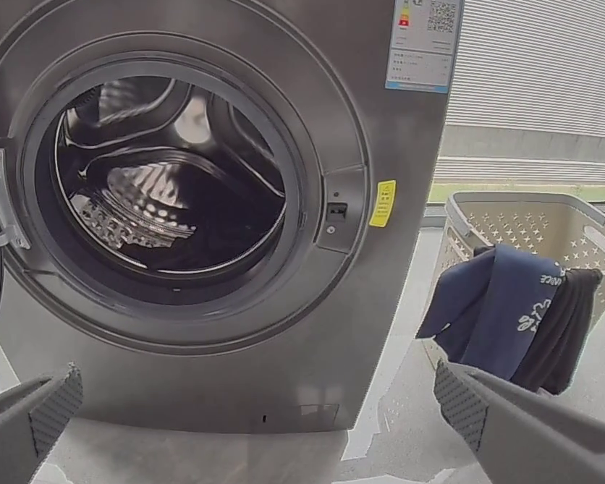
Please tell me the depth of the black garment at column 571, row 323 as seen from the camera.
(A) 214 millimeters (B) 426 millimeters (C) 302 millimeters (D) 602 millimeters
(D) 602 millimeters
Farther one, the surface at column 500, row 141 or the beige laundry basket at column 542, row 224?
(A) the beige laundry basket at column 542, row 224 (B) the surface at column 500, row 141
(B) the surface at column 500, row 141
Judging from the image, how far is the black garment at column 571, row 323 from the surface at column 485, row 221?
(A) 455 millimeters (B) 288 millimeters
(B) 288 millimeters
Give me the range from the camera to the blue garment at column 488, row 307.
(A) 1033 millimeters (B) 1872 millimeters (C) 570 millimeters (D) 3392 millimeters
(C) 570 millimeters
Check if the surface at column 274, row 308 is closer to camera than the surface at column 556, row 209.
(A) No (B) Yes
(B) Yes
